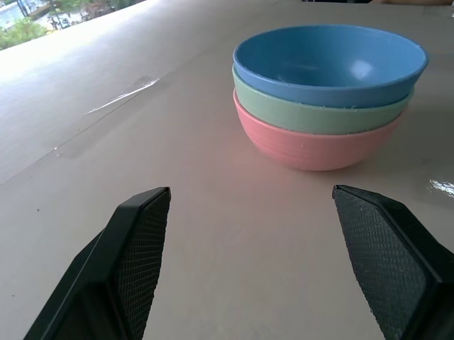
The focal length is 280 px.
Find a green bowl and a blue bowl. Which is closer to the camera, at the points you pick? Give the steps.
Green bowl: at (292, 116), depth ~ 17.9 cm
Blue bowl: at (320, 65), depth ~ 26.8 cm
Compare the depths: 17.9 < 26.8
Closer to the camera: green bowl
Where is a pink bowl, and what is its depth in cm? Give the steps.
Location: (306, 151)
Edges: (243, 127), (379, 145)
Apparent size = sqrt((379 - 243)**2 + (145 - 127)**2) = 137 px
True size ~ 9.9 cm
Depth = focal length * true size / apparent size = 280 * 9.9 / 137 = 20.2 cm
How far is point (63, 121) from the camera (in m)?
0.343
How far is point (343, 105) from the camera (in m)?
0.168
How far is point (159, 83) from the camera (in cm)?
40.3
